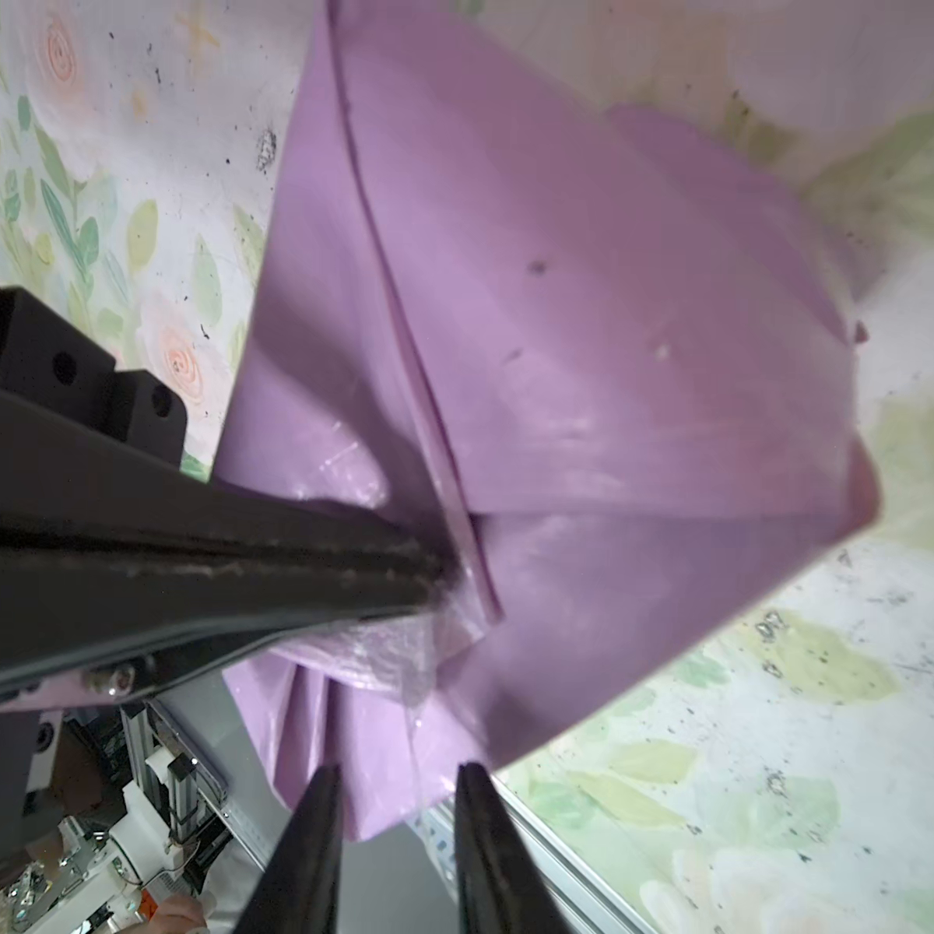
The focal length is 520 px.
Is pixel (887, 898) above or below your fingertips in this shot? below
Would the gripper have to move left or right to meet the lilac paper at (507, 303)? right
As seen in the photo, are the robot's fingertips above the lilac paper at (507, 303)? no
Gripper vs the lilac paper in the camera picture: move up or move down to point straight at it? up
